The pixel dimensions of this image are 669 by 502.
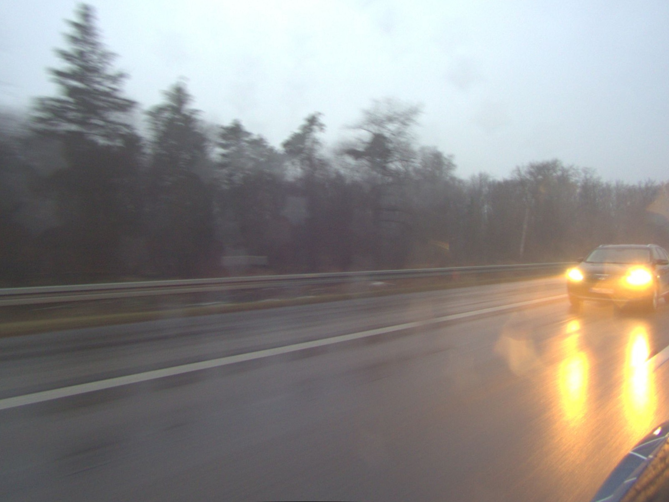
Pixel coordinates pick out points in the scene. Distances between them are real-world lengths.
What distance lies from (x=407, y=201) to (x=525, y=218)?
4912 centimetres

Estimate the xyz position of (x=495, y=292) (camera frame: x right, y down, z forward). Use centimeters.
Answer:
(556, 137, 1478)

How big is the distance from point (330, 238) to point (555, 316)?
3219 centimetres

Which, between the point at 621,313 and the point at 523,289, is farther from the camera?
the point at 523,289

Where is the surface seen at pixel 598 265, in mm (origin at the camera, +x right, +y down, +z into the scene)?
(6772, 355, 11138)

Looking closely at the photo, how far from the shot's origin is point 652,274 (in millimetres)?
10752

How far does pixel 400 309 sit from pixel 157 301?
1349 centimetres

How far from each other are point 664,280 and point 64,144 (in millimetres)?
20848

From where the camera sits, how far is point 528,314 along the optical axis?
32.3 feet

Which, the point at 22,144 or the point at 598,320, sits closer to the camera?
the point at 598,320

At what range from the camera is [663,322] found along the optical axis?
8.84 meters

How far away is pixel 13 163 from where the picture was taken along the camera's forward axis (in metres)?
20.6

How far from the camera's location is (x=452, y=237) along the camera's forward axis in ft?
184

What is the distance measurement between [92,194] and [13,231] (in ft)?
34.2

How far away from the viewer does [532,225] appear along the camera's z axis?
263ft

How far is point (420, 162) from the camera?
136 feet

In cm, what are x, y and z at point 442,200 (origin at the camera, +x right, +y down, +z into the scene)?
(1375, -622, 5415)

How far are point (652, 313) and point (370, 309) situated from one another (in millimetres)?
6781

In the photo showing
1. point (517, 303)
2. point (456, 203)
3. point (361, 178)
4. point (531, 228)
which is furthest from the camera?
point (531, 228)

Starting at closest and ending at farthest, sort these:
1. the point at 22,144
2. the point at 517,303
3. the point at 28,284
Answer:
the point at 28,284, the point at 517,303, the point at 22,144

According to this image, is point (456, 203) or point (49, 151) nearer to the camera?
point (49, 151)

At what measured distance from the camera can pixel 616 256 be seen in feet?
36.1

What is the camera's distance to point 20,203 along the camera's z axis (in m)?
23.0
